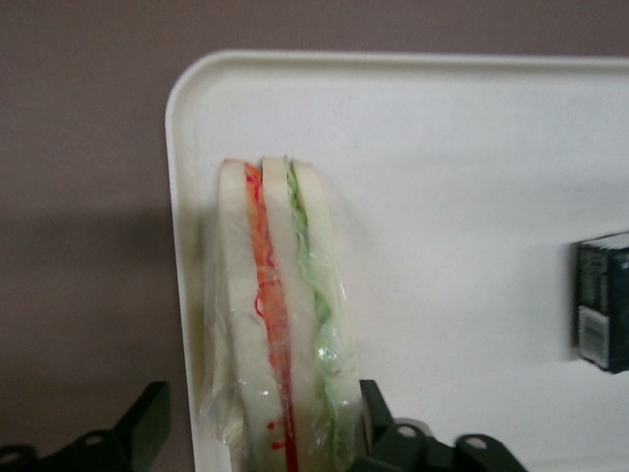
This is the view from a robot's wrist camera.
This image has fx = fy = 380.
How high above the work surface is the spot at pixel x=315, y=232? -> Approximately 33 mm.
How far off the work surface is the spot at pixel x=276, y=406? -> Approximately 84 mm.
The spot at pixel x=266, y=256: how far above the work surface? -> Approximately 42 mm.
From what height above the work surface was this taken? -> Approximately 208 mm.
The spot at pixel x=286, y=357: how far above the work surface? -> Approximately 72 mm.
